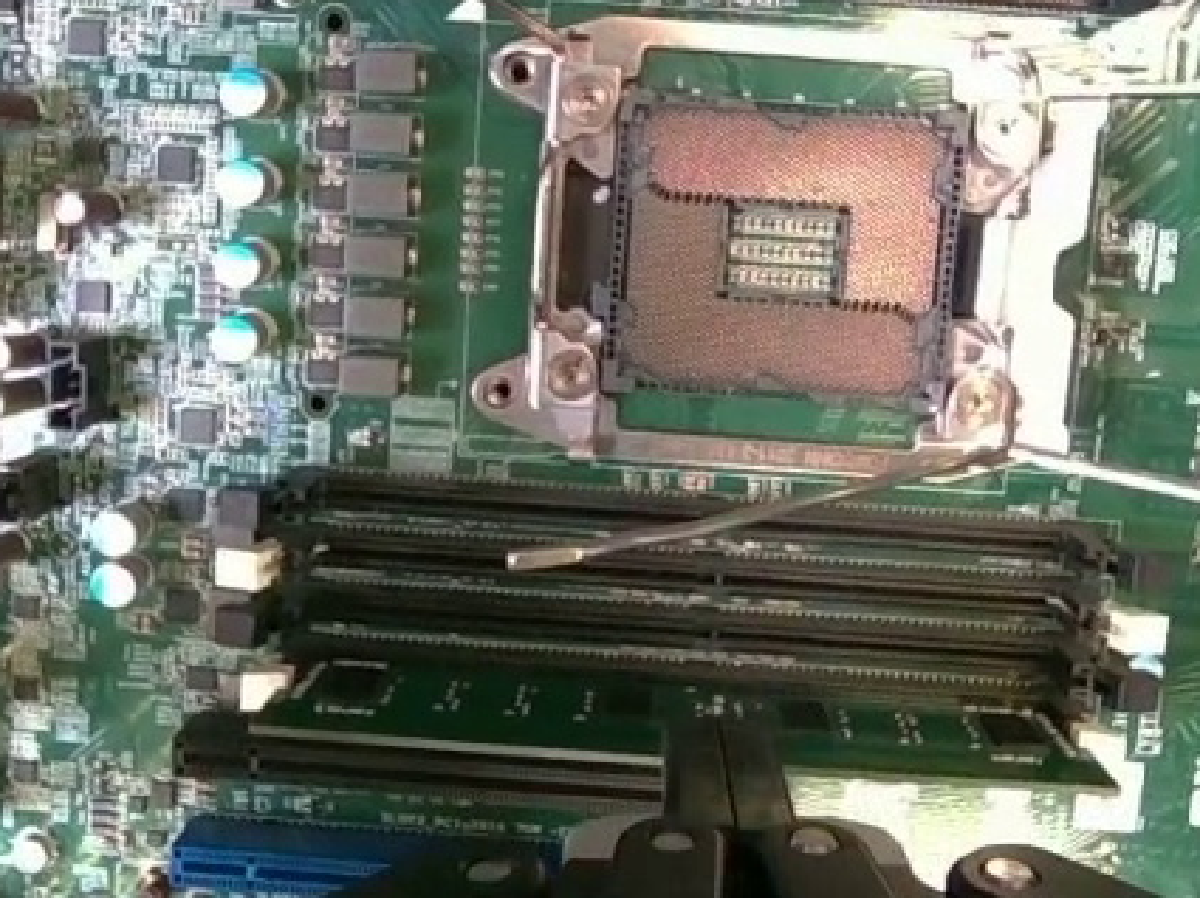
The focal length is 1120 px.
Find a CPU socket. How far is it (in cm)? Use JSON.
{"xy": [772, 266], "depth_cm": 19.4}
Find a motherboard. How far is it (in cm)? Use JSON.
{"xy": [984, 114], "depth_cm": 18.6}
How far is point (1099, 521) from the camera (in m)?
0.197
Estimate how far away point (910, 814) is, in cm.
20.4
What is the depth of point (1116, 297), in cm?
19.4
